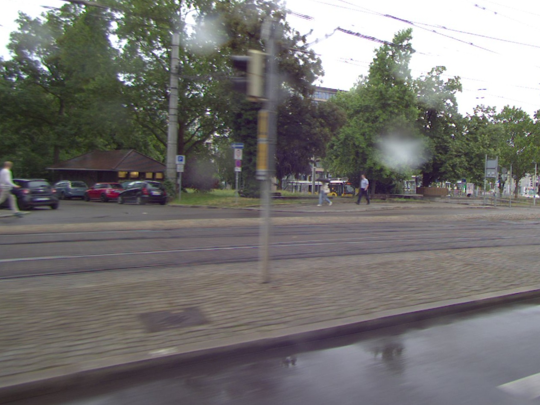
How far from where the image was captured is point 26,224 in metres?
11.2

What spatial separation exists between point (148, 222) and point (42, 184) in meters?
12.5

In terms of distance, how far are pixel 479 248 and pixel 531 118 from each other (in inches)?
2576

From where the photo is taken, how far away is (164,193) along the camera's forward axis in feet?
96.0

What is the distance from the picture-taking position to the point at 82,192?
33.8 metres

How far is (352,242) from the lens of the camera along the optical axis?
8590 mm

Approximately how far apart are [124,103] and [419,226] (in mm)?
28885

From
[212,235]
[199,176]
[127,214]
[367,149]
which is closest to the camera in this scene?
[212,235]

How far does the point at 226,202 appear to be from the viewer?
79.1ft

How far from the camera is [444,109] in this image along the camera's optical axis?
137 feet

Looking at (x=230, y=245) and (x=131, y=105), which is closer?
(x=230, y=245)

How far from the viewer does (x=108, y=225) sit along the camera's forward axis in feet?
37.2

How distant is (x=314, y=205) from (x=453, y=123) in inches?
1216

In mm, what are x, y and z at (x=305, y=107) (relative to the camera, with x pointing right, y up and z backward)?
(2491, 6347, -28922)

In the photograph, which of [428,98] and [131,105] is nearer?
[131,105]

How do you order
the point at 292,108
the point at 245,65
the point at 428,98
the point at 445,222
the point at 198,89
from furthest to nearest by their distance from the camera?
the point at 428,98 → the point at 198,89 → the point at 292,108 → the point at 445,222 → the point at 245,65

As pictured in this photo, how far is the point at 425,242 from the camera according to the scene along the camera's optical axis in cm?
895

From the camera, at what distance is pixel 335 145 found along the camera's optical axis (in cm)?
3273

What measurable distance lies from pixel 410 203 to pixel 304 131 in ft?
27.7

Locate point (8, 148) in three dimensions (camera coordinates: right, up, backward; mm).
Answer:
(-30539, 6191, -53940)

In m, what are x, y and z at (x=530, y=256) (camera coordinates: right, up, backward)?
(4.64, -0.94, -7.01)

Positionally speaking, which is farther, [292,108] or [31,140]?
[31,140]

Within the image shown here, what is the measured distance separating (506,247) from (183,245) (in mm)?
6326
